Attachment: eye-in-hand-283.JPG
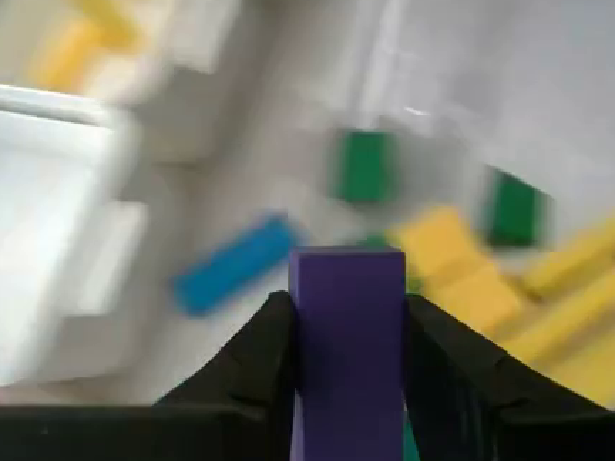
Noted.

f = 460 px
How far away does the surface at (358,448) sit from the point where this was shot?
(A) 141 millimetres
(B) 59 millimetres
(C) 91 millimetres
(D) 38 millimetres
C
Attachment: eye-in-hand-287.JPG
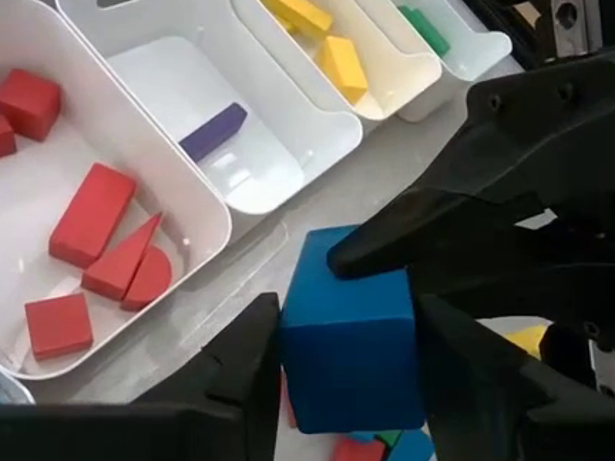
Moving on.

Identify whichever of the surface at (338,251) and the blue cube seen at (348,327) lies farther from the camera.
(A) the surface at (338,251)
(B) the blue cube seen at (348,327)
A
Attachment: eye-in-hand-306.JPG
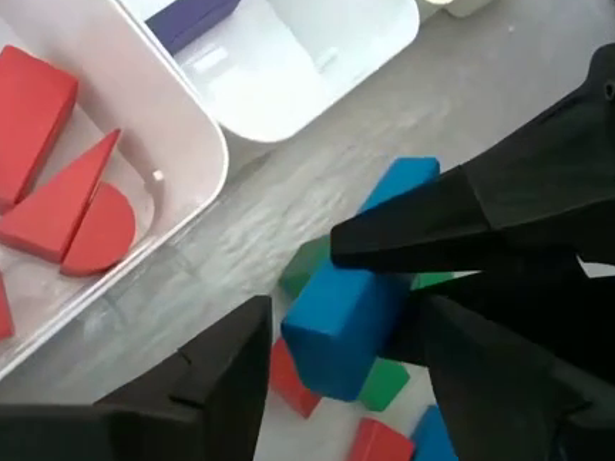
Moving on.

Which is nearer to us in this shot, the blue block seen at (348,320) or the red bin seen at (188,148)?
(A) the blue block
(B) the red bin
A
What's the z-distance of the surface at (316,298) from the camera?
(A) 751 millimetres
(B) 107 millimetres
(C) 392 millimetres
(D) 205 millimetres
B
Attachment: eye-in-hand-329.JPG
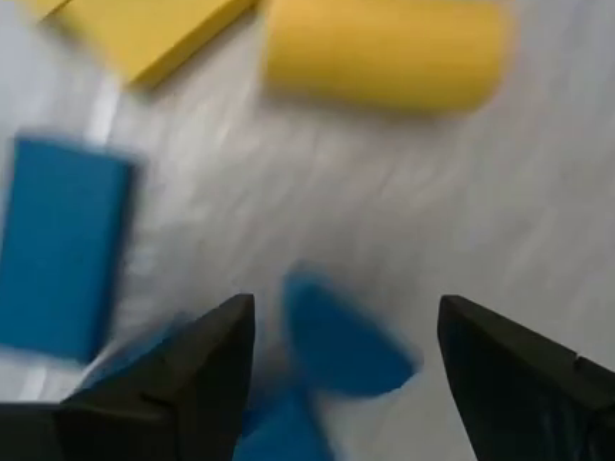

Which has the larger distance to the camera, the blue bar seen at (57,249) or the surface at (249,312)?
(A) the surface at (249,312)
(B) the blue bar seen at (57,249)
B
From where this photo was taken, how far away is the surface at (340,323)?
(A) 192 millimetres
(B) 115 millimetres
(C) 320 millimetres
B
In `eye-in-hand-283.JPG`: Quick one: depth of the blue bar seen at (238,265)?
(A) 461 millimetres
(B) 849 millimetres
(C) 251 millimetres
C
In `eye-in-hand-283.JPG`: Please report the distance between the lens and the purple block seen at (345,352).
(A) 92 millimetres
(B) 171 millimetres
A
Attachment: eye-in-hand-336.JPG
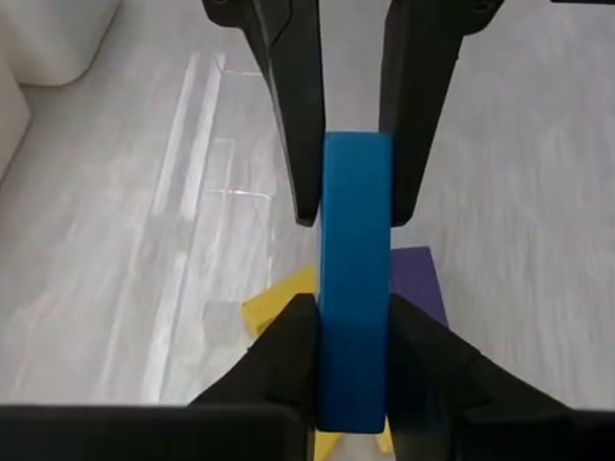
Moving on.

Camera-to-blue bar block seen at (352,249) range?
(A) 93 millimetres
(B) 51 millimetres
A
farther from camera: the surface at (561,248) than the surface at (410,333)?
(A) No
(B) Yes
B
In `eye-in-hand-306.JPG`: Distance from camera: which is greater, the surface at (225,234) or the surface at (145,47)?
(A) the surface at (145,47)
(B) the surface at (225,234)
B
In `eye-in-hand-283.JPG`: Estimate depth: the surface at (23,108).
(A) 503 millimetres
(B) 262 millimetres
B
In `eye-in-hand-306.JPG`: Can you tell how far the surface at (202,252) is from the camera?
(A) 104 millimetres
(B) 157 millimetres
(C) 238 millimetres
C
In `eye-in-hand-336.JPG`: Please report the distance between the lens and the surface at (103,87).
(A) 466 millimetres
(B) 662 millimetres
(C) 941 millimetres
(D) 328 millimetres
D
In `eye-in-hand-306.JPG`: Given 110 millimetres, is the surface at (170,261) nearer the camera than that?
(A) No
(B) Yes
A
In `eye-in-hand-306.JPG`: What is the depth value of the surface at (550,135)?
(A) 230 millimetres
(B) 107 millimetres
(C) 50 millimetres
B
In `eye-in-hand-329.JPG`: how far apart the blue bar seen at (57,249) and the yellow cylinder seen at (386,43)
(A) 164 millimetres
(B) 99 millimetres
B
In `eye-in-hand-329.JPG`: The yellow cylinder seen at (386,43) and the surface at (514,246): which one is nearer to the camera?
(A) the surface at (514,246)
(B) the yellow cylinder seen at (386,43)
B
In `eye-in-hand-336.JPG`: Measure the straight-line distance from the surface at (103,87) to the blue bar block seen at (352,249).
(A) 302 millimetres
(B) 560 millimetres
A
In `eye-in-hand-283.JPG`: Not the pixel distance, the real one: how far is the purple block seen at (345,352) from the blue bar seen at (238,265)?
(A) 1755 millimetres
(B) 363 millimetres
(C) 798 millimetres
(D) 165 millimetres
D
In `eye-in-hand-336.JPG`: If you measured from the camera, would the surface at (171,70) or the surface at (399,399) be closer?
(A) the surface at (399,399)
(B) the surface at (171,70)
A
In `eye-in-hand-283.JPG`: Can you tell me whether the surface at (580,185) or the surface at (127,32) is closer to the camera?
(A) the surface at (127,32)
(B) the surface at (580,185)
B
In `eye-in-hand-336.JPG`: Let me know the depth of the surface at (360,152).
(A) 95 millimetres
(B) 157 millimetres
A
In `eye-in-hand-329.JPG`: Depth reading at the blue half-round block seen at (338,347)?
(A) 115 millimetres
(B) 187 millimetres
A
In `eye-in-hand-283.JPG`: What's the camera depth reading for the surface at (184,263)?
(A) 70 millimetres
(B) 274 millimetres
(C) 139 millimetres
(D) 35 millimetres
B
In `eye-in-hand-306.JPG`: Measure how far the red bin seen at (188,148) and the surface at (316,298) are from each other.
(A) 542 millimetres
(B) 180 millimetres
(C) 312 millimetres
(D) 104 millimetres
D
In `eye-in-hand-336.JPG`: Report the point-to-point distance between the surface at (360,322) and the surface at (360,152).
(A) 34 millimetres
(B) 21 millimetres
A
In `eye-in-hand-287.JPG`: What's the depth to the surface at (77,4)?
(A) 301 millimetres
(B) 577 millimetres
A
